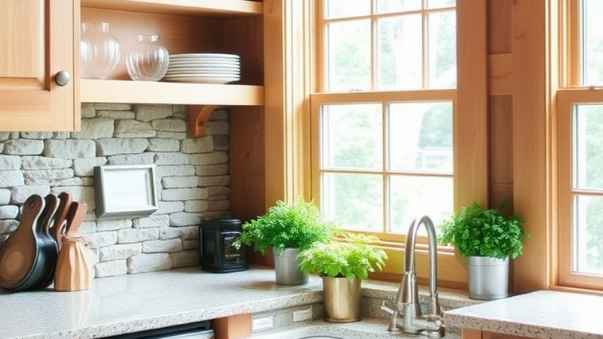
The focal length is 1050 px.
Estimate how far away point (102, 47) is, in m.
3.445
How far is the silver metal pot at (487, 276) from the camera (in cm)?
304.1
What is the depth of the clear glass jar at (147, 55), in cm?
355.1
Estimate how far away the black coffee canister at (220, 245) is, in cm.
370.3
